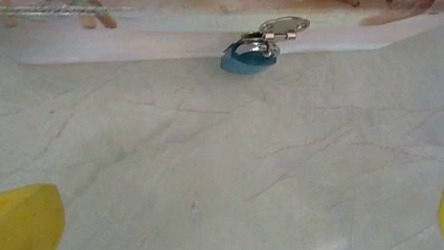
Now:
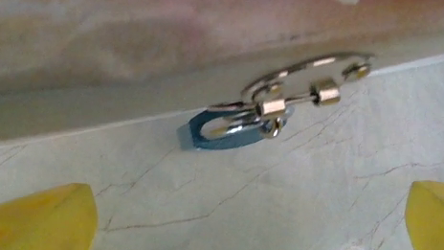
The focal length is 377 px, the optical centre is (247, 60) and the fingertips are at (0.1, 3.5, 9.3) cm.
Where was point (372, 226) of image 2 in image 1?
[322, 136]
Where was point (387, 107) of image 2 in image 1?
[340, 71]
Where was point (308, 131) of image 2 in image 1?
[291, 77]
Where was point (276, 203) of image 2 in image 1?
[268, 113]
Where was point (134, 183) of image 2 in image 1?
[193, 89]
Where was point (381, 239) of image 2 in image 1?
[326, 144]
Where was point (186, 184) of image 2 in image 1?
[220, 94]
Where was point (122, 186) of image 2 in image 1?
[186, 89]
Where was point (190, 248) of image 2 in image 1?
[217, 128]
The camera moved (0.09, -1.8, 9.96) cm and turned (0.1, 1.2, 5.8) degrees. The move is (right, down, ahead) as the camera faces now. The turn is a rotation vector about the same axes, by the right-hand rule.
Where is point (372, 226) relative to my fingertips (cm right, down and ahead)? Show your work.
Match in image 1: (322, 136)
Lens distortion: small
Without the rotation = (322, 136) rotated by (-0.1, -1.2, -5.8) degrees = (321, 129)
Shift in y = 129 − 226 = -97 px
Pixels from centre = 129 − 60 = 69 px
Depth = (focal length × move down − pixels from centre × move ahead) ÷ shift = (377 × (-1.8) − 69 × 9.96) ÷ (-97) = (-678.6 − 687.24) ÷ (-97) = -1365.84 ÷ (-97) = 14.1 cm
Right of the camera = (x − centre x) × depth ÷ focal length = (372 − 247) × 14.1 ÷ 377 = 4.7 cm
Down from the camera = (y − centre y) × depth ÷ focal length = (226 − 60) × 14.1 ÷ 377 = 6.2 cm
Offset = (right, down, depth) − fingertips = (4.7, 6.2, 14.1) − (0.1, 3.5, 9.3) = (4.6, 2.7, 4.8) cm
Between the fingers? no
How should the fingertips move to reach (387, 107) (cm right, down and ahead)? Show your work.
Match in image 1: (340, 71)
Lens distortion: small
Without the rotation = (340, 71) rotated by (-0.1, -1.2, -5.8) degrees = (332, 63)
Shift in x = 332 − 387 = -55 px
Pixels from centre = 332 − 247 = 85 px
Depth = (focal length × move right − pixels from centre × move ahead) ÷ shift = (377 × 0.09 − 85 × 9.96) ÷ (-55) = (33.93 − 846.6) ÷ (-55) = -812.67 ÷ (-55) = 14.8 cm
Right of the camera = (x − centre x) × depth ÷ focal length = (387 − 247) × 14.8 ÷ 377 = 5.5 cm
Down from the camera = (y − centre y) × depth ÷ focal length = (107 − 60) × 14.8 ÷ 377 = 1.8 cm
Offset = (right, down, depth) − fingertips = (5.5, 1.8, 14.8) − (0.1, 3.5, 9.3) = (5.4, -1.7, 5.5) cm
Between the fingers? no
